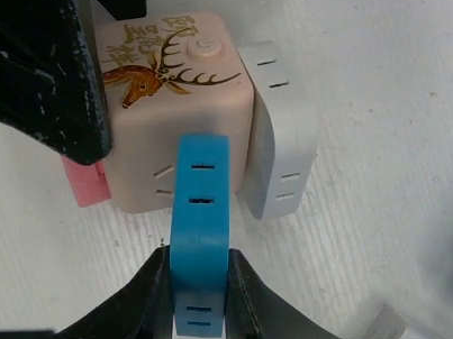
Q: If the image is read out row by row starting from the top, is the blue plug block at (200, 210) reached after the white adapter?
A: yes
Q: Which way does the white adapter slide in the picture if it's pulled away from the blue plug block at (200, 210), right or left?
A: right
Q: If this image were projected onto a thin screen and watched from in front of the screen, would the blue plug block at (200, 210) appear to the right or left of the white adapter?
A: left
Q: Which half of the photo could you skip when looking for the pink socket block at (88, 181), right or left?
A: right
